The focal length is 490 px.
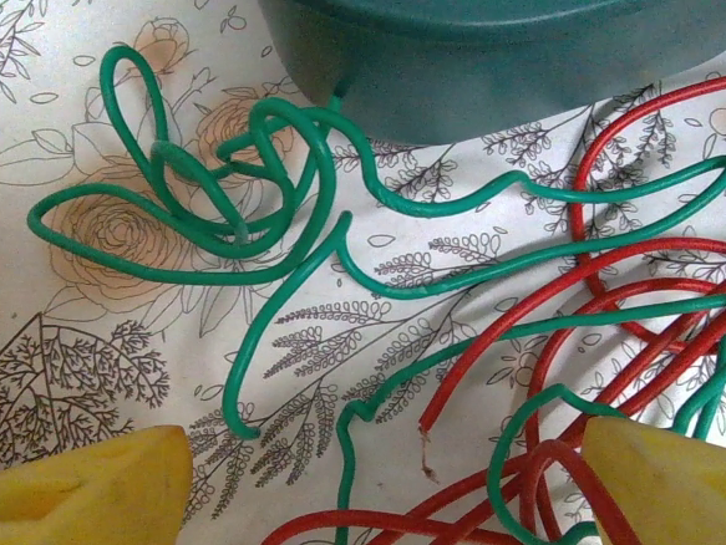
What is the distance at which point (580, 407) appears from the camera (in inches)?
4.45

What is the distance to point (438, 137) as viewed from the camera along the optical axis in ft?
0.392

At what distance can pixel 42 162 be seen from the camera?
134mm

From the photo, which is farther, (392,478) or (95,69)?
(95,69)

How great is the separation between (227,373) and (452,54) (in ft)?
0.292

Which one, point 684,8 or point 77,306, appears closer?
point 684,8

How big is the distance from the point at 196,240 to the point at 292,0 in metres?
0.064

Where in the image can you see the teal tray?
[509, 45]

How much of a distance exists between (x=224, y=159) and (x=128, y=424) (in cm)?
7.2

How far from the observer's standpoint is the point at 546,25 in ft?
0.229

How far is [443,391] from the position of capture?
4.66 inches

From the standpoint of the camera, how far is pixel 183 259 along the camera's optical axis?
0.128 m

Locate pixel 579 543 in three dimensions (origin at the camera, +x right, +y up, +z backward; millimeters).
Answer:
(51, -64, -112)

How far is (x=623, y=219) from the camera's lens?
0.130 m

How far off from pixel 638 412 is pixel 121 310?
13.3cm

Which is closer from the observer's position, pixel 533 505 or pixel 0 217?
pixel 533 505

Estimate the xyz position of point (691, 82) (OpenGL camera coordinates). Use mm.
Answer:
(97, 56, -139)

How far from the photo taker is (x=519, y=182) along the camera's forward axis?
131 millimetres
